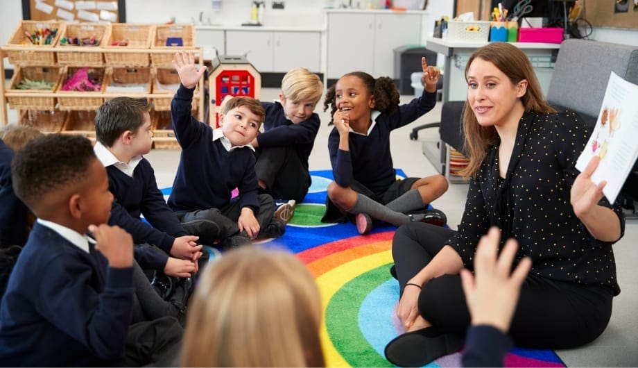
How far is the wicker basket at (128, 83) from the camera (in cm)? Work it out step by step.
Endpoints: (106, 82), (151, 82)
Actual span ~ 30.3 cm
Span in the image = 151 - 106 = 45 px
Focal length ~ 690 px
Distance from the camera = focal length * actual span / span in the image = 690 * 30.3 / 45 = 464.6 cm
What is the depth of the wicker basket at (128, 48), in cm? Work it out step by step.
Endpoints: (103, 46), (151, 45)
Actual span ~ 32.6 cm
Span in the image = sqrt((151 - 103)**2 + (46 - 45)**2) = 48 px
Distance from the camera = focal length * actual span / span in the image = 690 * 32.6 / 48 = 468.6 cm
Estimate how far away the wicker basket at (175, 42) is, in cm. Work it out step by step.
Endpoints: (151, 45), (195, 45)
Actual span ~ 30.6 cm
Span in the image = 195 - 151 = 44 px
Distance from the camera = focal length * actual span / span in the image = 690 * 30.6 / 44 = 479.9 cm
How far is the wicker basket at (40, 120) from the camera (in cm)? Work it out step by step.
Endpoints: (19, 121), (66, 121)
Actual span ~ 31.1 cm
Span in the image = 66 - 19 = 47 px
Distance from the camera = focal length * actual span / span in the image = 690 * 31.1 / 47 = 456.6 cm
